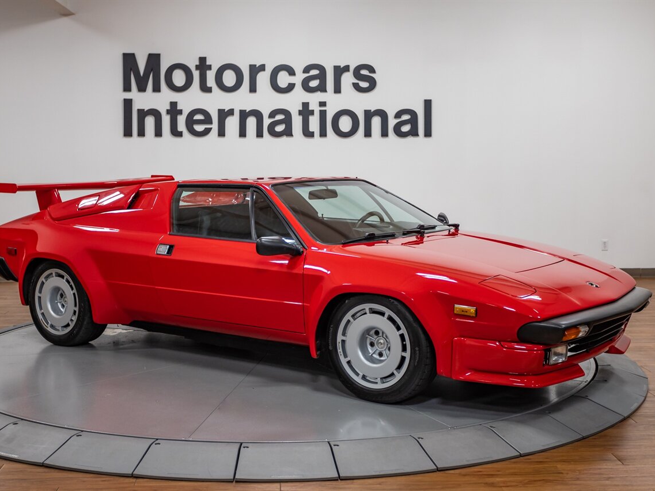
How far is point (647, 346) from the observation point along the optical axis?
17.2 feet

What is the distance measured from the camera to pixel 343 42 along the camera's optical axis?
8.44 metres

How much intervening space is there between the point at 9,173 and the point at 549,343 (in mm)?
7323

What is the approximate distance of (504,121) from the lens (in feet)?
28.3

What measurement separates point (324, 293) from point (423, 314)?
60 centimetres

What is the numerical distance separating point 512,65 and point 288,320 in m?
5.89

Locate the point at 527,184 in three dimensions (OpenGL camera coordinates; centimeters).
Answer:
(252, 77, -869)

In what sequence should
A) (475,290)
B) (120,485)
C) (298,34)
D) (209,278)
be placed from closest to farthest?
(120,485) → (475,290) → (209,278) → (298,34)

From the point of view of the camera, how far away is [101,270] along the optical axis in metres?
4.75

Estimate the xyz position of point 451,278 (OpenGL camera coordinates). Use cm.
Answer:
(63, -17, -346)

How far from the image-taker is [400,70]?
851cm

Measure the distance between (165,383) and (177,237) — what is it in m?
0.95

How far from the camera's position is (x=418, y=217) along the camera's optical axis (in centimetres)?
466

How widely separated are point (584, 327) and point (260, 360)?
7.11ft

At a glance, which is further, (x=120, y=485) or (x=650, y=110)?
(x=650, y=110)

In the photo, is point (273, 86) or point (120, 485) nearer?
point (120, 485)

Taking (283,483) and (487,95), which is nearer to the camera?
(283,483)

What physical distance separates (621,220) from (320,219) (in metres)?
5.95

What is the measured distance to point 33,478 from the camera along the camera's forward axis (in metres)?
2.93

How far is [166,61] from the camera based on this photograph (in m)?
8.36

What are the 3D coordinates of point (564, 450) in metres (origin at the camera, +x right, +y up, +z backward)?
(1.11, -0.96, -3.23)

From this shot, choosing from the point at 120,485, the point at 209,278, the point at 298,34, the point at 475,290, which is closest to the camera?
the point at 120,485

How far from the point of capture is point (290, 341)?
410 cm
